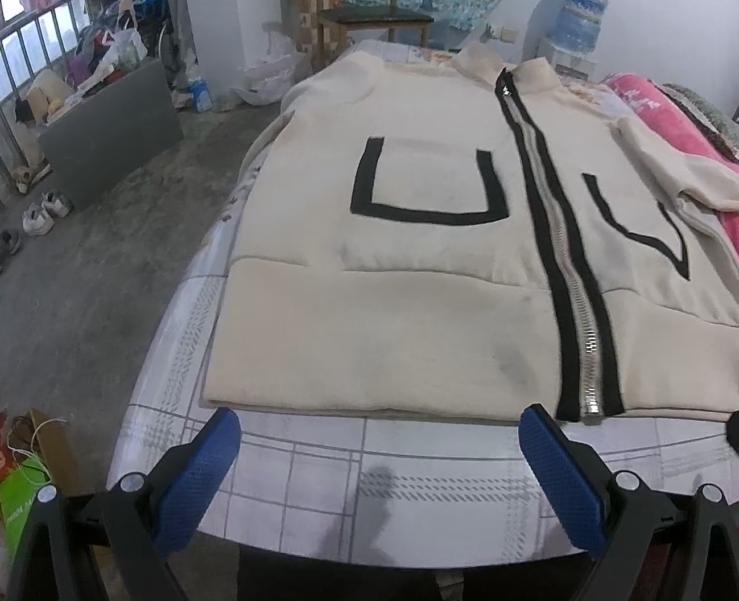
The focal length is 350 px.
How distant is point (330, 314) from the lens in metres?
0.209

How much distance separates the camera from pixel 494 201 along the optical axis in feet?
0.881

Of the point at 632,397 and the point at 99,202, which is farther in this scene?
the point at 99,202

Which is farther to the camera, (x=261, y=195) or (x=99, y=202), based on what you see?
(x=99, y=202)

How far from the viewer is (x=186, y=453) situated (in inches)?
2.99

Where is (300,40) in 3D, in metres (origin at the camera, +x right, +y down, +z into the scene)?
(-0.387, -1.438, 1.497)

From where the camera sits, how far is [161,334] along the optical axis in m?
0.203

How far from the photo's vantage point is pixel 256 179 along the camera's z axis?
0.274m

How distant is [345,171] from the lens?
27.4 centimetres

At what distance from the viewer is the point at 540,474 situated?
0.277 feet

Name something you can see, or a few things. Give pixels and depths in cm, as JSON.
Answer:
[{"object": "wooden chair", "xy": [371, 15], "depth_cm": 106.0}, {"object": "checked table", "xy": [424, 481], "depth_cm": 16.0}, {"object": "cream zip-up jacket", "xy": [435, 271], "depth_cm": 23.0}, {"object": "zipper", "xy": [589, 373], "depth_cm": 18.3}]

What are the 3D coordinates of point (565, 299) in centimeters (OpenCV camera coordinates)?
(13.6, -0.2, 21.5)

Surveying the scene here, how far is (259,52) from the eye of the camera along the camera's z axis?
4.650 feet

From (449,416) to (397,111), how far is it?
0.311 meters

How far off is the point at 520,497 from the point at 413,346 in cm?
10.6

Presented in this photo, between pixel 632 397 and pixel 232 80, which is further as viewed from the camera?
pixel 232 80

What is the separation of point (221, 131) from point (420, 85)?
1209 millimetres

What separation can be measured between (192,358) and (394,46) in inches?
26.67
